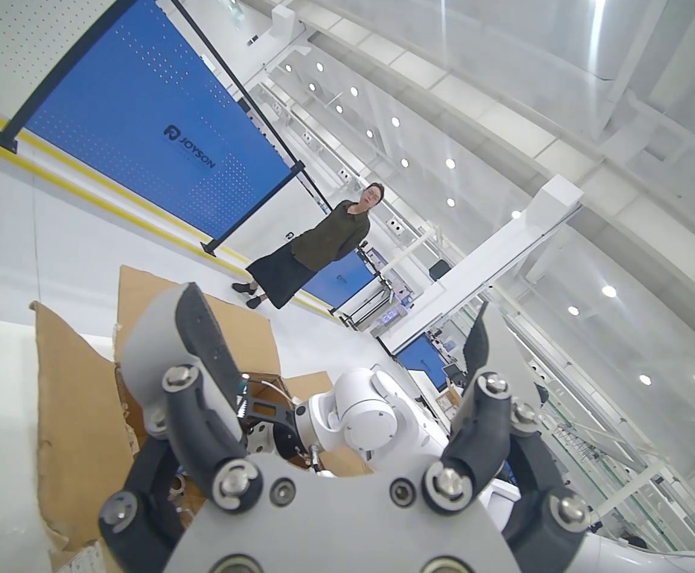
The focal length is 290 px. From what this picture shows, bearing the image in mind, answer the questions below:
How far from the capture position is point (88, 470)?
6.58 inches

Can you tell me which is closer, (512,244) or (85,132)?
(85,132)

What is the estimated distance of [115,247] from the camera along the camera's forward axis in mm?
1528

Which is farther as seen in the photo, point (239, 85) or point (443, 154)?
point (443, 154)

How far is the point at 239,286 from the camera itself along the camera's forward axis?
2591mm

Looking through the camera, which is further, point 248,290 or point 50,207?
point 248,290

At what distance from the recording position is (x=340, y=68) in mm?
6756

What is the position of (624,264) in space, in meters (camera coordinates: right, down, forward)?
(5.409, -0.442, 5.367)

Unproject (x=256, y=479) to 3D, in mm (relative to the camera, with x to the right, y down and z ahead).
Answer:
(-20, 43, 60)

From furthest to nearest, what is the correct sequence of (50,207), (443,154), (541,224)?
(443,154)
(541,224)
(50,207)

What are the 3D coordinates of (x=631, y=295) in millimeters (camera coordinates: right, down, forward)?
(5494, 178, 5281)

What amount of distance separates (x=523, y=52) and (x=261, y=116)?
5.211 m

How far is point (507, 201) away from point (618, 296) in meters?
2.914

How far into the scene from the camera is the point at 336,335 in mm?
4492

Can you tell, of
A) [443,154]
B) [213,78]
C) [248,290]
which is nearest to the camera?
[213,78]

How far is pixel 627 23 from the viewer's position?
326.4cm

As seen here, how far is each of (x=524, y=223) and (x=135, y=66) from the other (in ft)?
20.525

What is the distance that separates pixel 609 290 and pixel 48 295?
7.892 metres

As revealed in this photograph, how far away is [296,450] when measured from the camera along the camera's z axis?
38.6 cm

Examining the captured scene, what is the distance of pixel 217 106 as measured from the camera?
1775mm

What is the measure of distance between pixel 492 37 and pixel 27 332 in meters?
6.886

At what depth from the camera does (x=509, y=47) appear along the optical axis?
471.3cm

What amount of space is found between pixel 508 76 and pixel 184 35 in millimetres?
5889
